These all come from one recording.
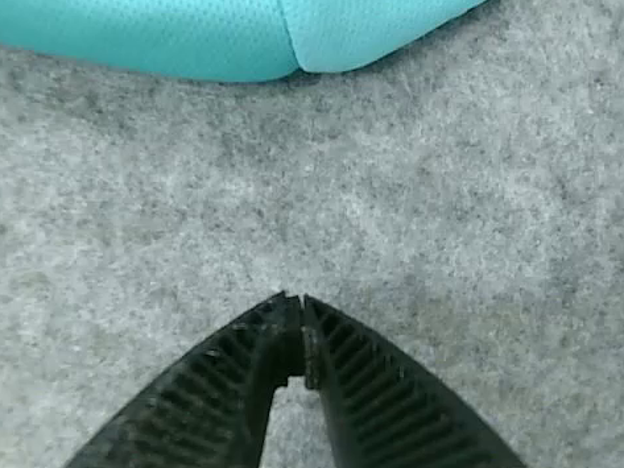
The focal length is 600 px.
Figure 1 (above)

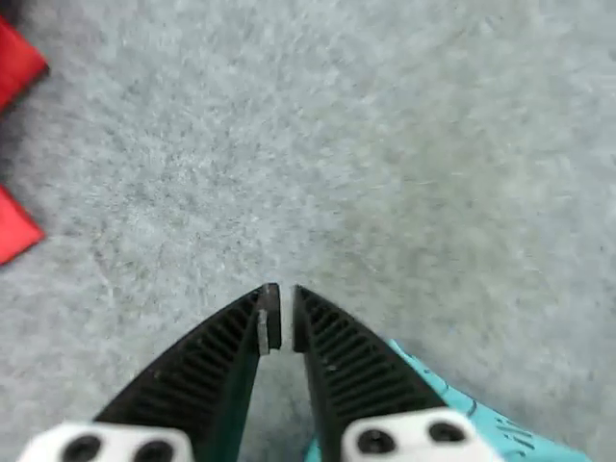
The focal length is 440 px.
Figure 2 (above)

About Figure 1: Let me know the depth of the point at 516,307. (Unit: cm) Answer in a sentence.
From the lens, the point at 516,307 is about 14 centimeters away.
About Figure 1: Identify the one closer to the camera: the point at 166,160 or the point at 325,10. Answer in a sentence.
Comparing how far the point at 166,160 and the point at 325,10 are from the camera, the nearer is the point at 325,10.
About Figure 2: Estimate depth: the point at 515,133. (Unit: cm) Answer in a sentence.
Along the camera's viewing axis, the point at 515,133 is 24 centimeters out.
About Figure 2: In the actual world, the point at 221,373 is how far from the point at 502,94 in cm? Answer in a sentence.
From the point at 221,373 to the point at 502,94 it is 22 centimeters.
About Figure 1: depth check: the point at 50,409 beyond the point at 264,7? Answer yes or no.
yes
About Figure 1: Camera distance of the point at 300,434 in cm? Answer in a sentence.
Measured from the camera, the point at 300,434 is 14 centimeters away.
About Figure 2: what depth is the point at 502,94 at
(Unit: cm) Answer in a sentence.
From where the picture was taken, the point at 502,94 is about 24 centimeters away.
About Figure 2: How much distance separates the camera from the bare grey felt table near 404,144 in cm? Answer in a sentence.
The distance between the lens and the bare grey felt table near 404,144 is 23 centimeters.
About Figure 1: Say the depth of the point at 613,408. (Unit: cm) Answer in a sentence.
The z-distance from the camera to the point at 613,408 is 14 centimeters.
